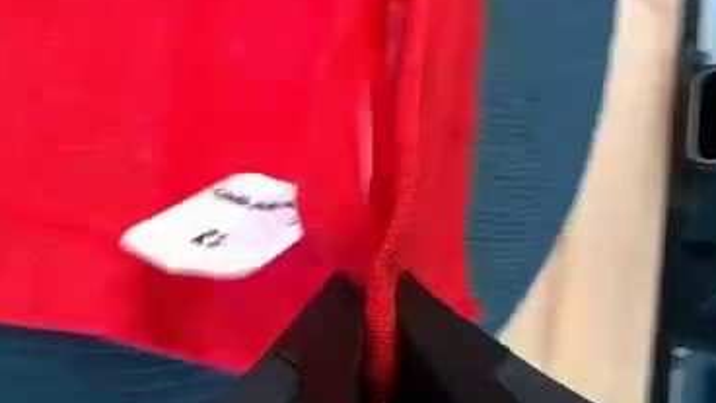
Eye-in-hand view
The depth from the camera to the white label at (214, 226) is 15.2 centimeters.
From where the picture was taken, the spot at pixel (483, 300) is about 21.8 centimeters away.
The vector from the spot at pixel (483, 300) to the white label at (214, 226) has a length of 10.5 centimeters.
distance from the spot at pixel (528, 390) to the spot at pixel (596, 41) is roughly 22.2 centimeters
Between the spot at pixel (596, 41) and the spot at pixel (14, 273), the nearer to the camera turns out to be the spot at pixel (14, 273).
